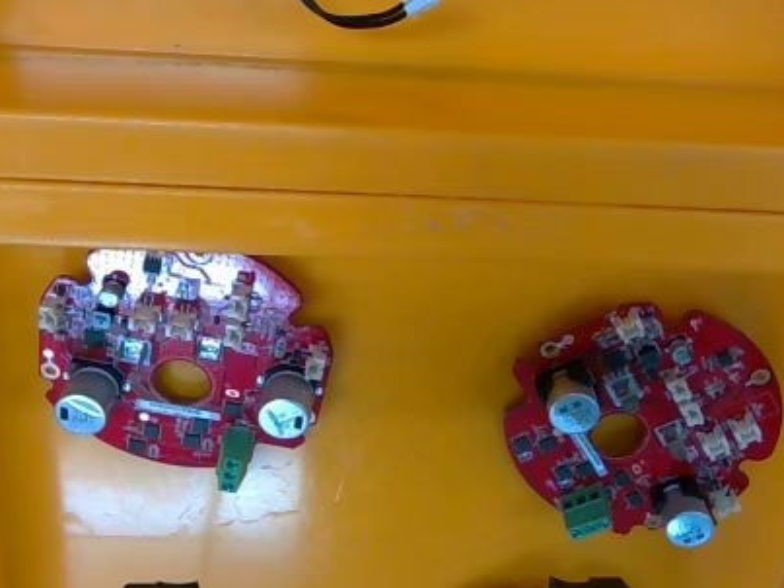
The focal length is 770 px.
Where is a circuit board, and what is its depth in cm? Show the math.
Location: (701, 400)
Edge pixels: (507, 433), (781, 398)
Size in the image = √((781 - 507)² + (433 - 398)²) = 276 px
Physical size ≈ 9.1 cm
Distance = focal length × physical size / size in the image = 770 × 9.1 / 276 = 25.4 cm
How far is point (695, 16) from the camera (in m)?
0.22
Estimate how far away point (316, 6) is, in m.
0.20
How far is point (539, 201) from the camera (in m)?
0.17
